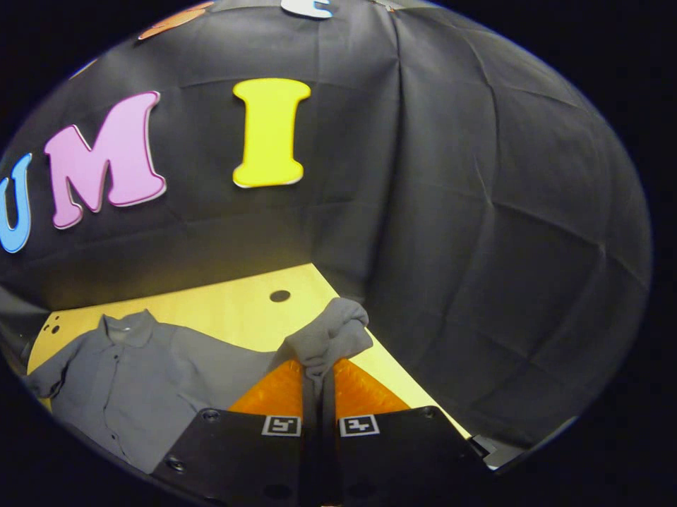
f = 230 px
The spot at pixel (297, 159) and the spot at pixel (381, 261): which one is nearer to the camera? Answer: The spot at pixel (297, 159).
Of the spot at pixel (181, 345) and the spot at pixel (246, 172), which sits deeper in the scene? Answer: The spot at pixel (246, 172).
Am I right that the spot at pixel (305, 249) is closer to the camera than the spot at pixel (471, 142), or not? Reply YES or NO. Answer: NO.
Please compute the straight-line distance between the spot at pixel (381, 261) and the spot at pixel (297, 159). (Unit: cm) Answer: 39.1 centimetres.
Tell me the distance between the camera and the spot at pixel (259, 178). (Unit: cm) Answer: 46.4 centimetres.
